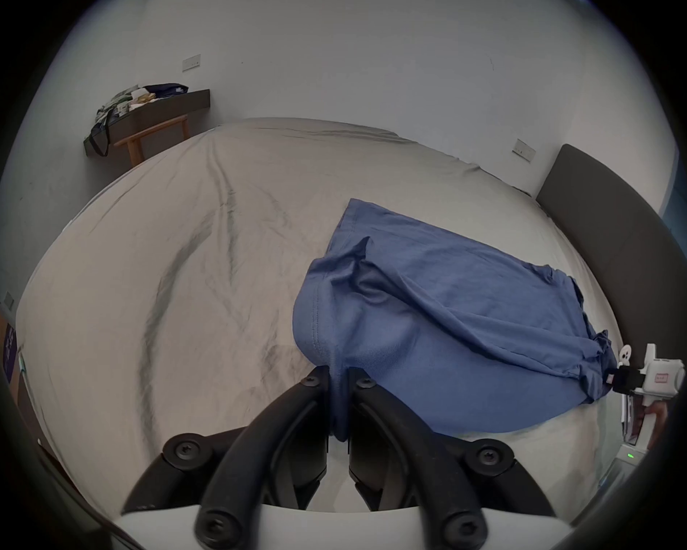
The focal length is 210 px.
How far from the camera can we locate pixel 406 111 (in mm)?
855

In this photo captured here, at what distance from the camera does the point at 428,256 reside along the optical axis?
0.932 feet

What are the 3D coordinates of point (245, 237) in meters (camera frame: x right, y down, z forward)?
(-0.130, -0.050, 0.253)

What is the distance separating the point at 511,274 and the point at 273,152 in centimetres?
63.9

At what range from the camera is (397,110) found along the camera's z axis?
0.860m

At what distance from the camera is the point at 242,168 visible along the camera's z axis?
40.0 cm

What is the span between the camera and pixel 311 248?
10.16 inches

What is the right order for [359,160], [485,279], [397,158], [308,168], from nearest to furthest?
[485,279], [308,168], [359,160], [397,158]

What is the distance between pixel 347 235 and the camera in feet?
0.931

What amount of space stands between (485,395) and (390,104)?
1.248m

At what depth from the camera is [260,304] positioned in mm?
195

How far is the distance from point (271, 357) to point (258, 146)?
63.0 centimetres

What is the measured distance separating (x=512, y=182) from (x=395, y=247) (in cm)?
135.3

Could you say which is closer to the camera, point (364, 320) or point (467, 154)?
point (364, 320)

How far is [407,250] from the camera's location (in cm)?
28.4

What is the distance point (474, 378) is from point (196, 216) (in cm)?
43.2

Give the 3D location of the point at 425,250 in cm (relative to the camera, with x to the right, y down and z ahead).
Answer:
(12.2, -3.6, 29.0)

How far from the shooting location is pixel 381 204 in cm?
36.5

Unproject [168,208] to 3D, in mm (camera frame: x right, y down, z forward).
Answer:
(-321, -123, 276)

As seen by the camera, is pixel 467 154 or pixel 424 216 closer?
pixel 424 216

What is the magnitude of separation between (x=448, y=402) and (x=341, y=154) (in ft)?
2.019

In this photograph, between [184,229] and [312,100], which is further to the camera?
[312,100]

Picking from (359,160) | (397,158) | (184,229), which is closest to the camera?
(184,229)
